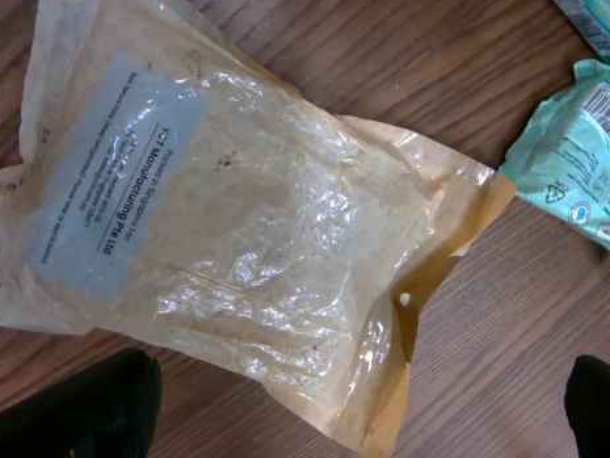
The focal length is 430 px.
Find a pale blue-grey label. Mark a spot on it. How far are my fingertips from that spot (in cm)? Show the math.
Where the fingertips would meet: at (355, 374), depth ≈ 9.5 cm
Pale blue-grey label: at (131, 134), depth ≈ 14.1 cm
Ahead = object depth - fingertip depth = 14.1 - 9.5 = 4.6 cm
Right of the fingertips ≈ -7.5 cm
Down from the fingertips ≈ -6.3 cm
Total distance = √(ahead² + right² + down²) = √(4.6² + (-7.5)² + (-6.3)²) = 10.8 cm
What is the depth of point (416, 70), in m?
0.20
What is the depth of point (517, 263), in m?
0.24
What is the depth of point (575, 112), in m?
0.20
